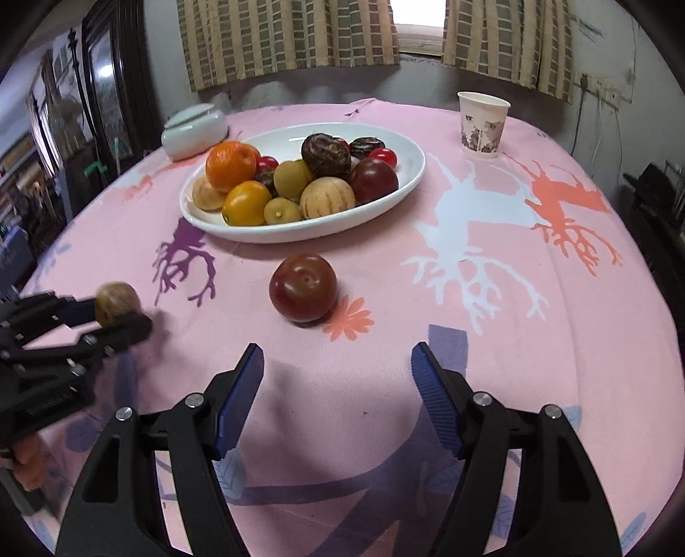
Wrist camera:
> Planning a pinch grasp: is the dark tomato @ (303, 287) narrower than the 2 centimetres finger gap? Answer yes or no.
no
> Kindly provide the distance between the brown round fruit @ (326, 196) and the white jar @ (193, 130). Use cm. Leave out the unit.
37.5
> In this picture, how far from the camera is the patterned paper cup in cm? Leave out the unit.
23.8
